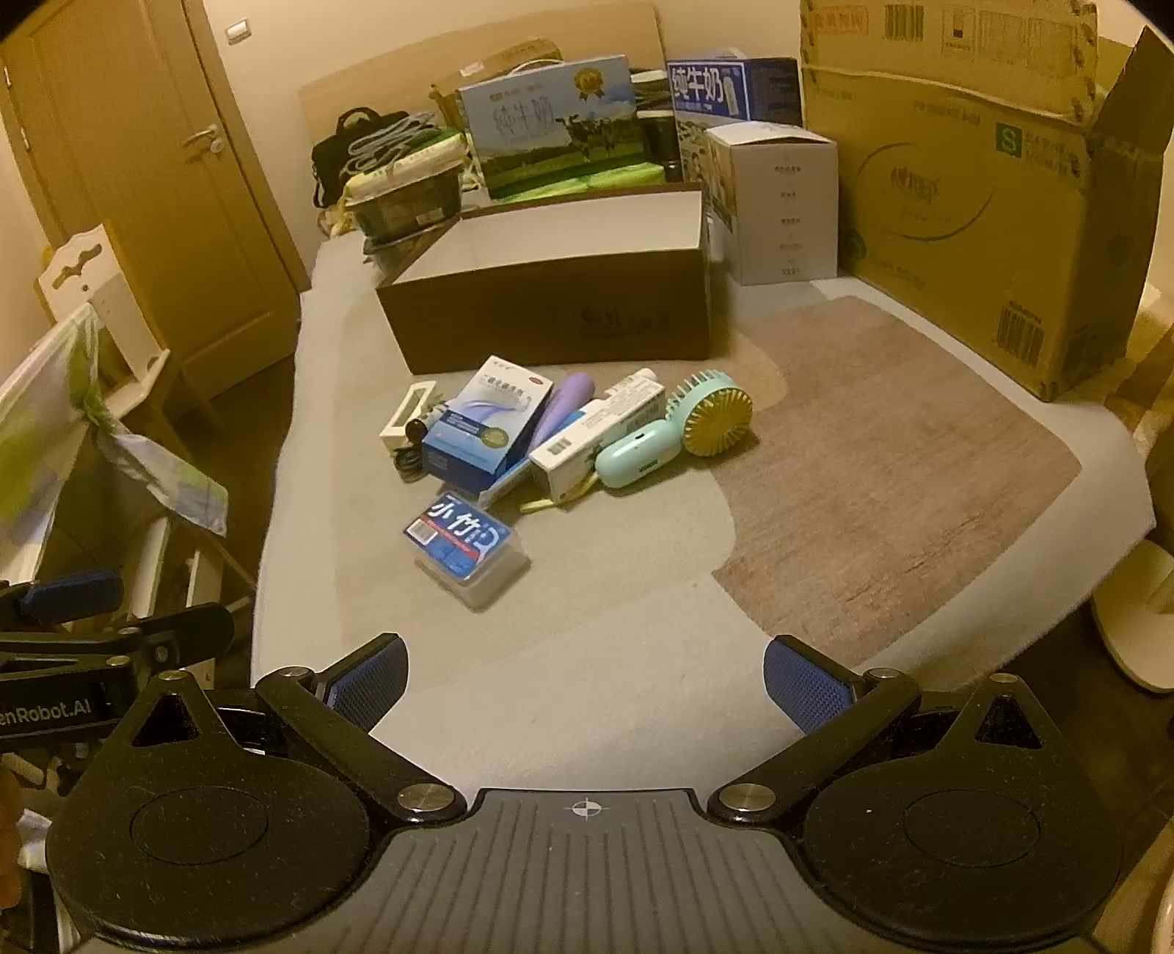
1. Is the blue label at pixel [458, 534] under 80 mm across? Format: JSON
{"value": true}
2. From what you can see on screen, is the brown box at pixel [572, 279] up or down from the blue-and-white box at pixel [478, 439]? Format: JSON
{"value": "up"}
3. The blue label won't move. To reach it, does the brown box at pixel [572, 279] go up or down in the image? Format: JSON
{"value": "down"}
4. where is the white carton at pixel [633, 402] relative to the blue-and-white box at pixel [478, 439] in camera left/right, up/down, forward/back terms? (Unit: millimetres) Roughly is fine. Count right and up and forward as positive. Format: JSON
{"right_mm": 122, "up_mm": 29, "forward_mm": 4}
